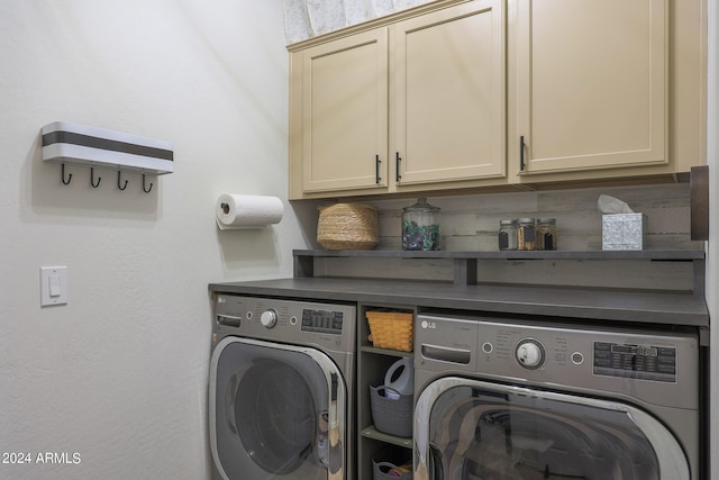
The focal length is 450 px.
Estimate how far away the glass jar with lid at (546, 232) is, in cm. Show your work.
Edge pixels: (546, 218), (547, 250)
True span: about 13.6 cm
Apparent span = sqrt((547 - 546)^2 + (250 - 218)^2) = 32 px
Depth = focal length * true span / apparent span = 450 * 13.6 / 32 = 191.2 cm
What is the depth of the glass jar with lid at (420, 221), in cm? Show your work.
Edge pixels: (421, 198), (420, 250)
True span: about 25.3 cm
Apparent span = sqrt((421 - 420)^2 + (250 - 198)^2) = 52 px
Depth = focal length * true span / apparent span = 450 * 25.3 / 52 = 218.9 cm
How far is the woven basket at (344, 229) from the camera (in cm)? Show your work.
Edge pixels: (316, 228), (379, 227)
True span: about 31.7 cm
Apparent span = sqrt((379 - 316)^2 + (228 - 227)^2) = 63 px
Depth = focal length * true span / apparent span = 450 * 31.7 / 63 = 226.4 cm
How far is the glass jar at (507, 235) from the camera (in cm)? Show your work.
Edge pixels: (507, 219), (507, 250)
True span: about 13.1 cm
Apparent span = 250 - 219 = 31 px
Depth = focal length * true span / apparent span = 450 * 13.1 / 31 = 190.2 cm
